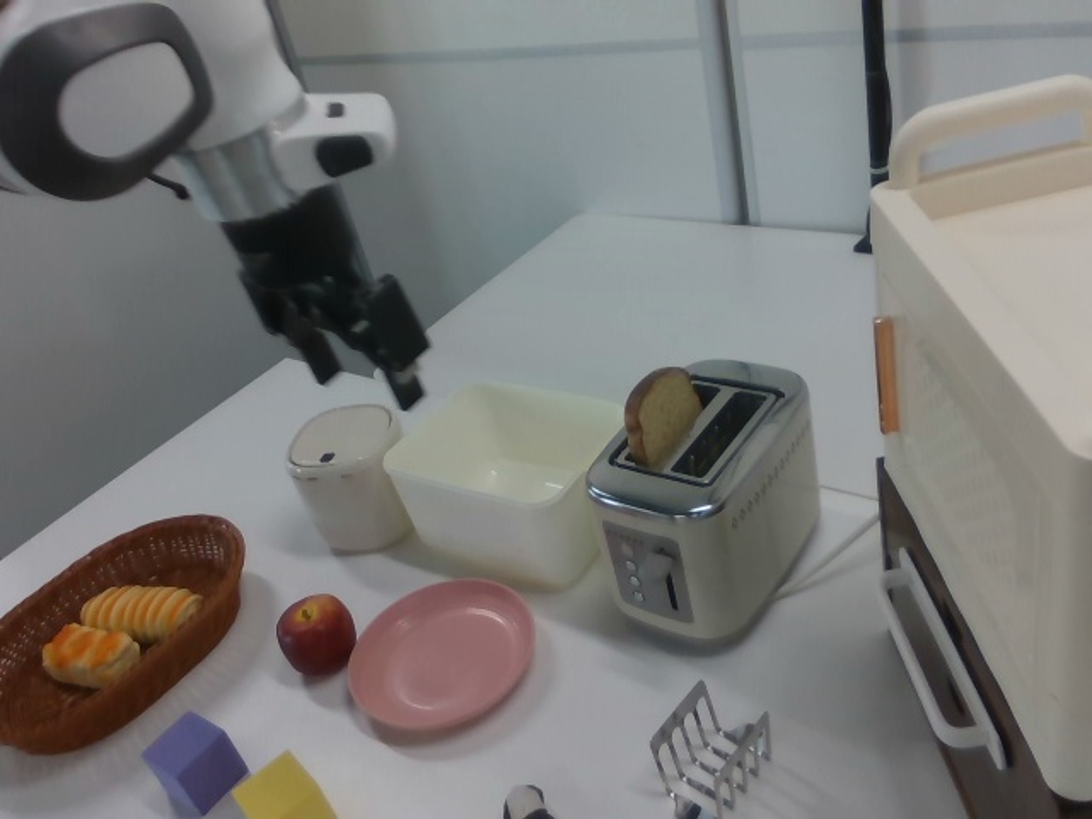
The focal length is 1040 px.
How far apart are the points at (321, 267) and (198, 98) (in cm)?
13.6
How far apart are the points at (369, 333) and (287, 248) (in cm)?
8.1
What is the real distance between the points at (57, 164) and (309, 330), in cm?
26.3
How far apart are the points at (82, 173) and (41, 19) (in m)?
0.074
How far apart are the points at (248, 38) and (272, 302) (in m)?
0.218
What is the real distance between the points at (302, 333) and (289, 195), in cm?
15.7
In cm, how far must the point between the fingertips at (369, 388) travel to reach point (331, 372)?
4.3
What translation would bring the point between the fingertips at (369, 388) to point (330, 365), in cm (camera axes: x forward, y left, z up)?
2.3, 3.3, 1.7
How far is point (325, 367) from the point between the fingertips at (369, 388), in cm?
4.4
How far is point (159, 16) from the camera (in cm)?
52.8
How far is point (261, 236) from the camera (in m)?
0.632
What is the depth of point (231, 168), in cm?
59.6
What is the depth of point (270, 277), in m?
0.652
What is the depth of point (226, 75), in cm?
57.0
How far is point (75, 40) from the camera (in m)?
0.500
